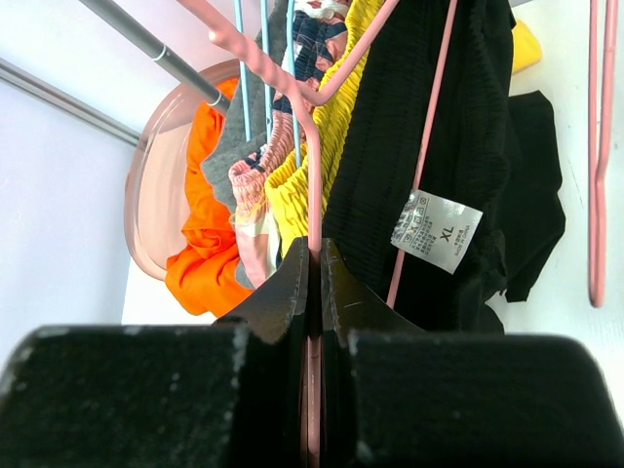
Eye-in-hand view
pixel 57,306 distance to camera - 29.3 in.
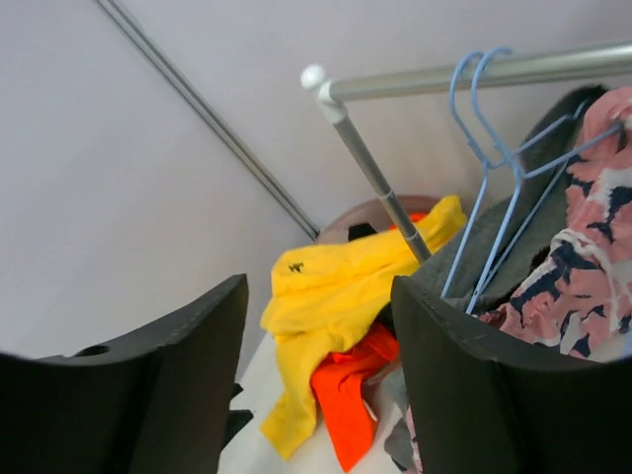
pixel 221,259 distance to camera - 36.3 in.
